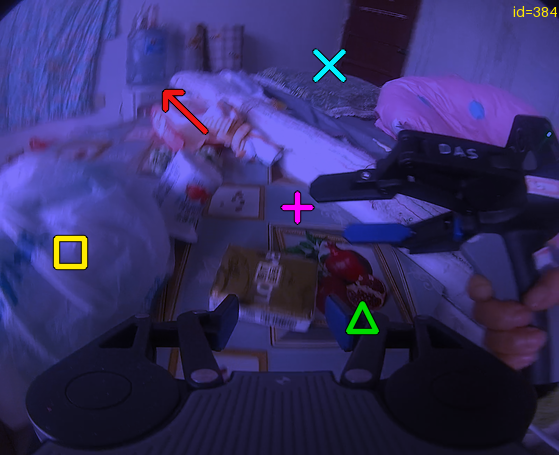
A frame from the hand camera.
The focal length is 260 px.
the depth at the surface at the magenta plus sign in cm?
30.5 centimeters or so.
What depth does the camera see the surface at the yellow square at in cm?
It's roughly 11.4 centimeters from the lens.
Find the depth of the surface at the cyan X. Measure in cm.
It's 247.2 centimeters away.
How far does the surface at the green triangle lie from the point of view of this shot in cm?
Maybe 9.9 centimeters.
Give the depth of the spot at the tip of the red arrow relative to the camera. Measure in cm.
Close to 134.1 centimeters.
